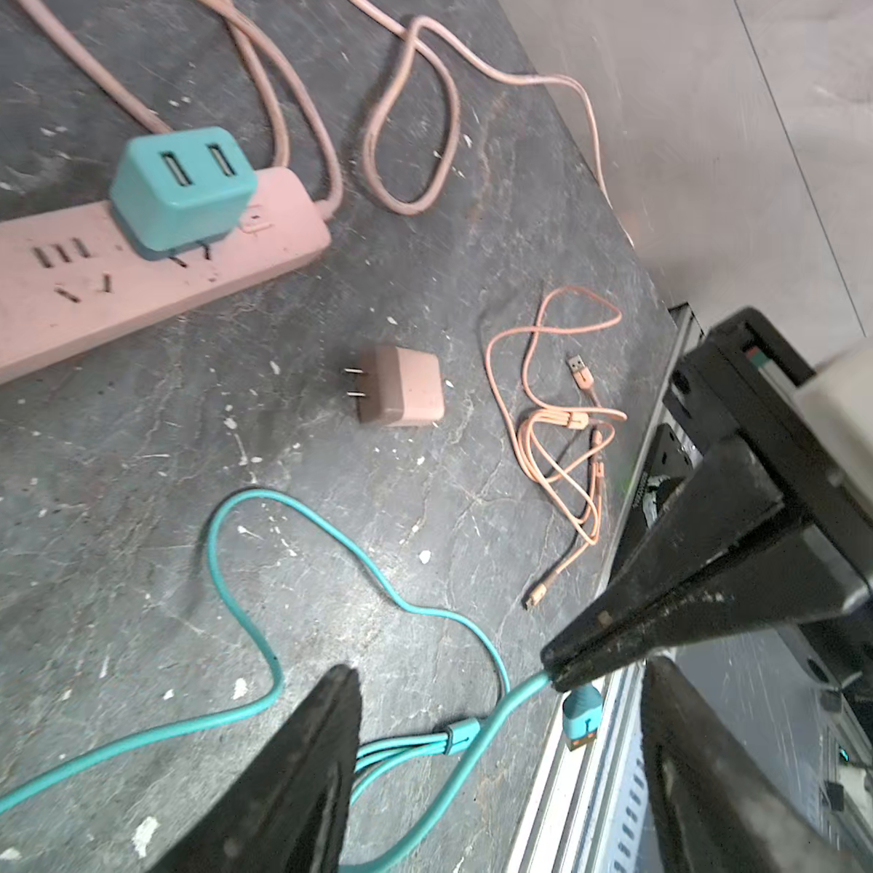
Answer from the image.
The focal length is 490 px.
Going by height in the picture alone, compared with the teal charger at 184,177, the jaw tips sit lower.
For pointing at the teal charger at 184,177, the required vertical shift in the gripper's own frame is up.
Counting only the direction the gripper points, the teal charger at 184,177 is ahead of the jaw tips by 0.135 m.
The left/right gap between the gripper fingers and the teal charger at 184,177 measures 0.116 m left.
